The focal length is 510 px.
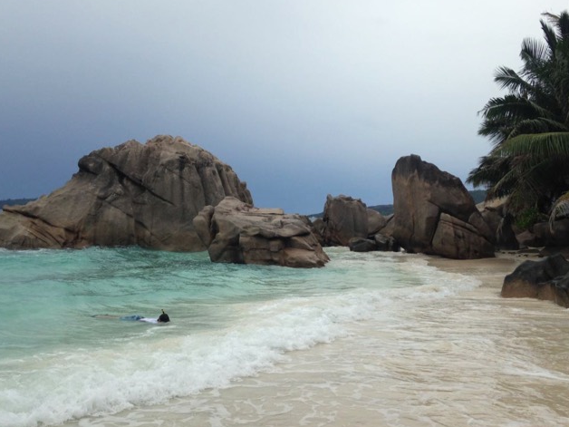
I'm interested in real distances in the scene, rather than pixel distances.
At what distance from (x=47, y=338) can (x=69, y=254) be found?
18209 millimetres

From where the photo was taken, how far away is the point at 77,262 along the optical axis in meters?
20.6

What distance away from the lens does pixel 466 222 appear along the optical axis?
24827 mm

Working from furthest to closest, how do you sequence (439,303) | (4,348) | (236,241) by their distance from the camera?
(236,241) → (439,303) → (4,348)

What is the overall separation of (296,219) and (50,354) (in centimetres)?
1634

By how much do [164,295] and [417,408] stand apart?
355 inches

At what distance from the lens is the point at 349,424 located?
4.25 m

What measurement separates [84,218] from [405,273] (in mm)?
19846

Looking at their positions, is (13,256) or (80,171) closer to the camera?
(13,256)

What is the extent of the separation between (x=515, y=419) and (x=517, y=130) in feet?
64.8

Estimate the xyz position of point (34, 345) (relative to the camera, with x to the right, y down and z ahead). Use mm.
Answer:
(-3453, 1830, 6980)

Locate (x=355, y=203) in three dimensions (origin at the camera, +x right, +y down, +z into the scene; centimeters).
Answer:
(478, -67, 3409)

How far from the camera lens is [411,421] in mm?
4310

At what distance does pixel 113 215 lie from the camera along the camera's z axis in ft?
99.5

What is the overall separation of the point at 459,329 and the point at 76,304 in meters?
7.74

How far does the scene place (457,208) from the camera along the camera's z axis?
82.2ft

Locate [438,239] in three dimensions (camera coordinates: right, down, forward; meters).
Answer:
(7.50, 1.29, 24.78)

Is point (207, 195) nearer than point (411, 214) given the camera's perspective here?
No

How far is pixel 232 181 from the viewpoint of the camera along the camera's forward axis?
35560 millimetres

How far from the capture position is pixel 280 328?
801cm

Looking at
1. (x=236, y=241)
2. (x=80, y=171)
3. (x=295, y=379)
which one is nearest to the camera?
(x=295, y=379)

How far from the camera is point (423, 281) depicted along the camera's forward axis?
15180 millimetres

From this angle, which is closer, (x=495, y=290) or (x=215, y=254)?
(x=495, y=290)
